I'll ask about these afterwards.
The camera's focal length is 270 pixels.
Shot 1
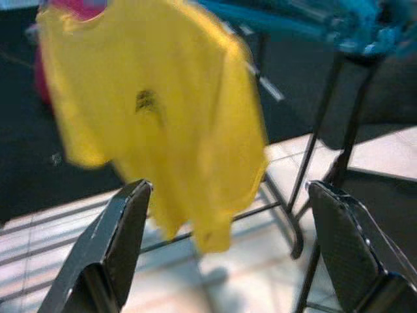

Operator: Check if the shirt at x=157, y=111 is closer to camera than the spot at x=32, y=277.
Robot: yes
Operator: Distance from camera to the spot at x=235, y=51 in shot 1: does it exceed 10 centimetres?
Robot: yes
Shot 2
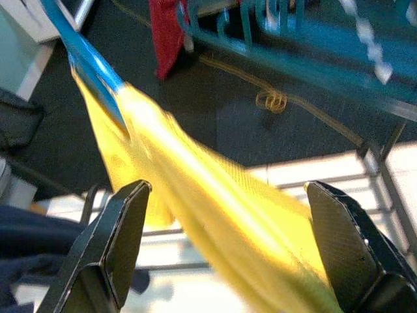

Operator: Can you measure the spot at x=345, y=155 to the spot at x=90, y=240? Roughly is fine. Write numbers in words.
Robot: ninety-four centimetres
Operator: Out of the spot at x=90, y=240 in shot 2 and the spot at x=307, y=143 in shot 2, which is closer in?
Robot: the spot at x=90, y=240 in shot 2
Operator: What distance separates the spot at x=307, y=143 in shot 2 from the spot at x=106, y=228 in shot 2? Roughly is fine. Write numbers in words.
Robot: ninety-three centimetres
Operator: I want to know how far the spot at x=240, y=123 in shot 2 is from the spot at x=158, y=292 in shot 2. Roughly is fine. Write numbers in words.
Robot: sixty-six centimetres
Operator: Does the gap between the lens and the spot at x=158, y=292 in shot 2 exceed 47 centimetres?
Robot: yes
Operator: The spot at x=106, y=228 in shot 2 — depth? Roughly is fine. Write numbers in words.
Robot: eight centimetres
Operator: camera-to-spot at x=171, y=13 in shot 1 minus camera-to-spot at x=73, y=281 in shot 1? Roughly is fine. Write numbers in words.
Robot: twenty-three centimetres
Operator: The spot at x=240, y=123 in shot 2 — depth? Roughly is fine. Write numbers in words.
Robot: one hundred four centimetres
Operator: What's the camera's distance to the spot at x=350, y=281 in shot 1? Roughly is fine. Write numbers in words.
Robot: eight centimetres
